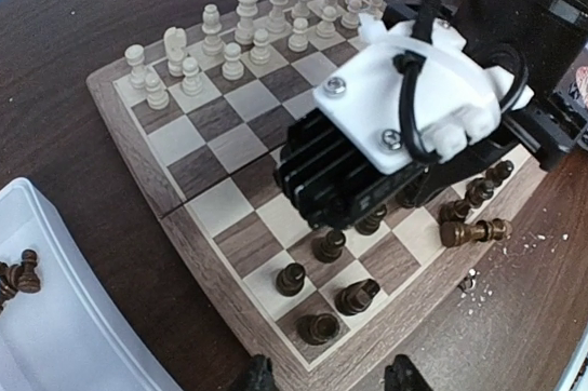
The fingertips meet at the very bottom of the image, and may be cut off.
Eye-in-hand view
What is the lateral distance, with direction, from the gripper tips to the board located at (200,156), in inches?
3.3 in left
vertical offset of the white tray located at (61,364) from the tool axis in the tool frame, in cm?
8.3 cm down
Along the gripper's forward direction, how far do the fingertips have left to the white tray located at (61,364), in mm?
about 39 mm
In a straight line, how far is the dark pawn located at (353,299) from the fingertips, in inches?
about 3.1 in
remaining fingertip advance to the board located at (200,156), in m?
about 0.147 m
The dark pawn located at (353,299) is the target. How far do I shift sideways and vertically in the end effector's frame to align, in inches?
0.5 in right / 1.4 in down
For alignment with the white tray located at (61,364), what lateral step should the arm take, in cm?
16.5 cm left
